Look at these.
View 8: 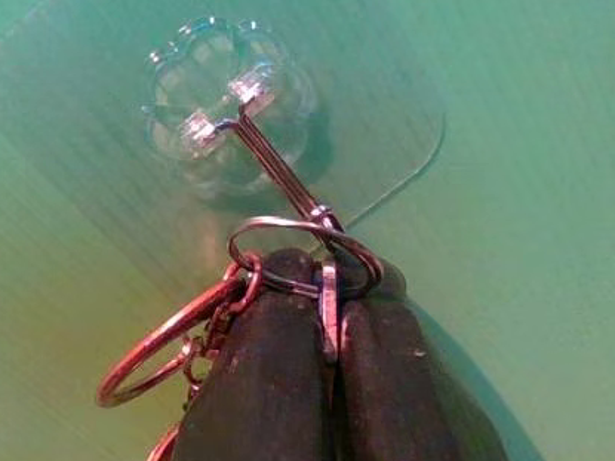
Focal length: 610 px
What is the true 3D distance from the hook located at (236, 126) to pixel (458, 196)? 4.2 centimetres.
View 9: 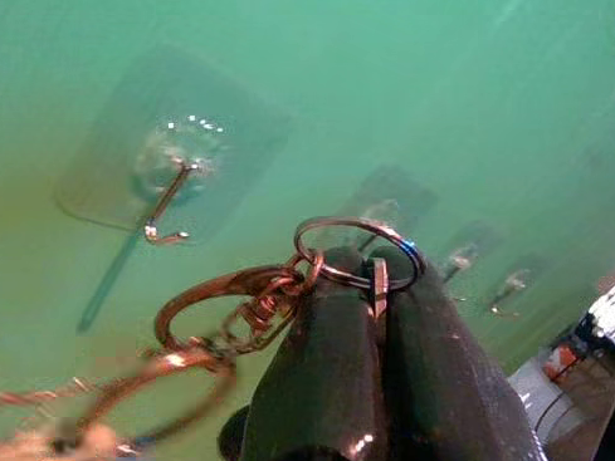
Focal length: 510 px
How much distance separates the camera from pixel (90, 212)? 16.0 centimetres.
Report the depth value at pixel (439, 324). 7.1 centimetres.
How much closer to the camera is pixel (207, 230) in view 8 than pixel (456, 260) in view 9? 21.8 centimetres.
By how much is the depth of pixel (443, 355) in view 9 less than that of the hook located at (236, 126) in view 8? 2.7 centimetres.
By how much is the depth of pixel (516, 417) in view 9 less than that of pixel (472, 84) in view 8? 4.1 centimetres.
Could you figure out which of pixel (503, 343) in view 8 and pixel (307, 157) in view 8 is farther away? Pixel (503, 343) in view 8.
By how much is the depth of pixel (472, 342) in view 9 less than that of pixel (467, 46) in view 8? 2.9 centimetres.
